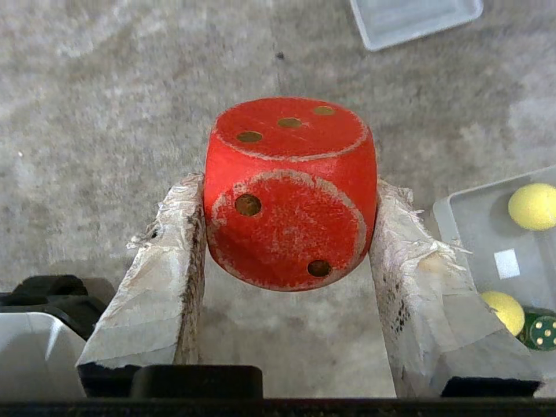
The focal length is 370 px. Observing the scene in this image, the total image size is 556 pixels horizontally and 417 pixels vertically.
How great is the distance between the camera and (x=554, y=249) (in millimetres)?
571

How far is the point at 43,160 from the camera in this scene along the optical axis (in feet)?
1.928

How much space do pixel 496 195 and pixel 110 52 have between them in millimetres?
651

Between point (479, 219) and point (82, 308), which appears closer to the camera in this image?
point (82, 308)

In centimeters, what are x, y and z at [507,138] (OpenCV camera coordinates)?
(34.9, -10.6, 58.5)

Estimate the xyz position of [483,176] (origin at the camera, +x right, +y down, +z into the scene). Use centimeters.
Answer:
(31.1, -4.9, 58.4)

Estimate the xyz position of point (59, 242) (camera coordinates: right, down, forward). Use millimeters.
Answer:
(-358, 56, 584)

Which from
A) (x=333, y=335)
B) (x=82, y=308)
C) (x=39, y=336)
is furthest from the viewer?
(x=333, y=335)

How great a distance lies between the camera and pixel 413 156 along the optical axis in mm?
584

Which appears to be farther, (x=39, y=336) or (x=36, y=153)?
(x=36, y=153)

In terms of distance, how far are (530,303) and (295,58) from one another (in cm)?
51.8

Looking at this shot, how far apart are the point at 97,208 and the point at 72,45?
0.906ft

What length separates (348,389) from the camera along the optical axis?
22.62 inches

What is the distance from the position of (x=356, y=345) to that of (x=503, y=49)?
0.508 metres

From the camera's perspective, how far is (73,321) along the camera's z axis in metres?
0.337

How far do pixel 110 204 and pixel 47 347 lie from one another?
0.969ft

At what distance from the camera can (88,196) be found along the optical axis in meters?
0.586

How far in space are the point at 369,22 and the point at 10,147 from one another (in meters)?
0.619

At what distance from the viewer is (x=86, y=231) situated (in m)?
0.584

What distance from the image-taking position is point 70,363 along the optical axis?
0.333m

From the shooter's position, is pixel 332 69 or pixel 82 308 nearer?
pixel 82 308

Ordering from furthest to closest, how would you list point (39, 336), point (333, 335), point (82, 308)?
point (333, 335), point (82, 308), point (39, 336)

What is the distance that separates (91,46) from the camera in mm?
593
